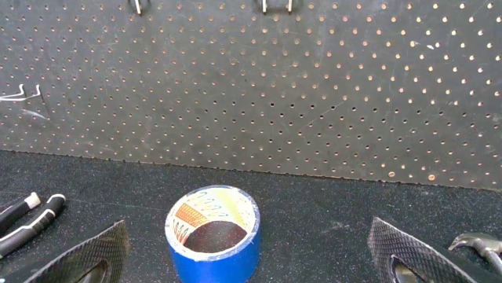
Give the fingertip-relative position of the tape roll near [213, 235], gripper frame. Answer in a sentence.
Go 4.3 centimetres left, 15.1 centimetres down and 12.9 centimetres forward.

